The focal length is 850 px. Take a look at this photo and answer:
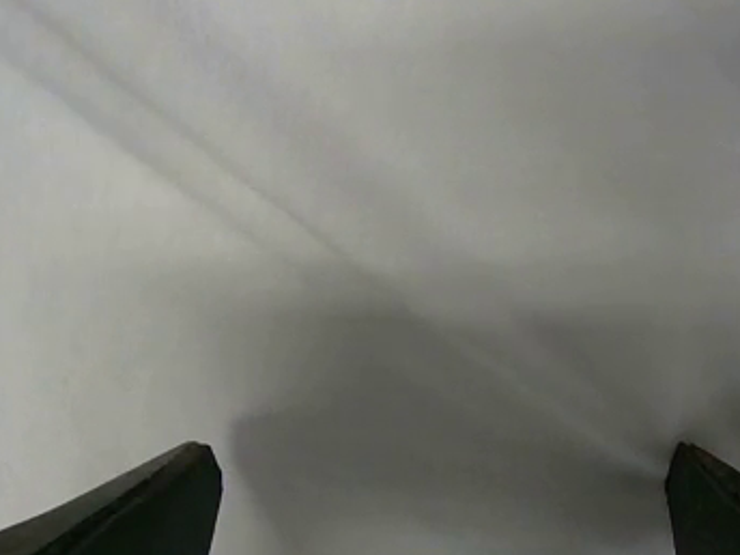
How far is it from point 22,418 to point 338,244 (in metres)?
0.08

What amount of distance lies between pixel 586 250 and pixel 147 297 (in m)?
0.08

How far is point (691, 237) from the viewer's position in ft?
0.41

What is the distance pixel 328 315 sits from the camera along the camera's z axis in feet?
0.48

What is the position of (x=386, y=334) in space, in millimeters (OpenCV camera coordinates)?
(3, 10, 145)

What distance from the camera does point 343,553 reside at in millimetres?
164

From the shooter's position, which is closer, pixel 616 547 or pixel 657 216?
pixel 657 216

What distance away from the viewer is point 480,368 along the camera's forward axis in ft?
0.47

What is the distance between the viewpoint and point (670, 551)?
0.478 ft

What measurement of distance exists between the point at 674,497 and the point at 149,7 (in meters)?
0.12

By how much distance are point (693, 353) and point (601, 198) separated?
30 mm

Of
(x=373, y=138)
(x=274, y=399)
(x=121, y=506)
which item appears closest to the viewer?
(x=121, y=506)

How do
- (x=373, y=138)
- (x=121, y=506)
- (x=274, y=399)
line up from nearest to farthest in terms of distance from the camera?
1. (x=121, y=506)
2. (x=373, y=138)
3. (x=274, y=399)

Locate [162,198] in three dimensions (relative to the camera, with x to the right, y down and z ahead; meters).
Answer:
(-0.034, -0.013, 0.147)

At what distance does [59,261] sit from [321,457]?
58 millimetres

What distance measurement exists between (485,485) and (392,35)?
7.8cm

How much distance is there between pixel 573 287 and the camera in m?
0.13

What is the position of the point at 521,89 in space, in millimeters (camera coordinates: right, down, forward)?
(23, -28, 126)

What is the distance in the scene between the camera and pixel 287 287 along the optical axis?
5.78 inches

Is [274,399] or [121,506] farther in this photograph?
[274,399]

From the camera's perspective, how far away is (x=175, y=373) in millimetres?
159

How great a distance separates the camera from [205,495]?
14.6cm

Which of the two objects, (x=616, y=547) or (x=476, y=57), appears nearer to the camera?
(x=476, y=57)
